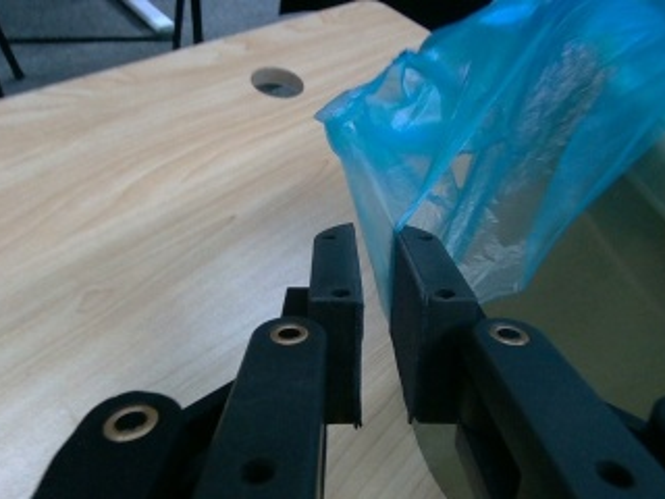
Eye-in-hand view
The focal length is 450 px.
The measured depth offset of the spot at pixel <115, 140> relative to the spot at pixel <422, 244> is 235 mm.
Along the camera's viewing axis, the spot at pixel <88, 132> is 330 mm out.
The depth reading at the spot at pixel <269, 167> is 348 mm.
